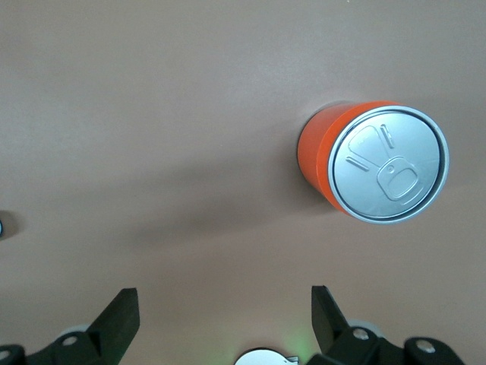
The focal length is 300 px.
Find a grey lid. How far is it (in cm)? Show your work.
Pixel: (389, 159)
Edges: (329, 164), (448, 164)
Size in pixels = 448 - 329 = 119 px
Physical size ≈ 16.3 cm
Depth = focal length * physical size / size in pixels = 300 * 16.3 / 119 = 41.1 cm
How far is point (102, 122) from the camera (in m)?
0.594
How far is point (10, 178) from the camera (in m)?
0.623
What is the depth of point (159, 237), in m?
0.650
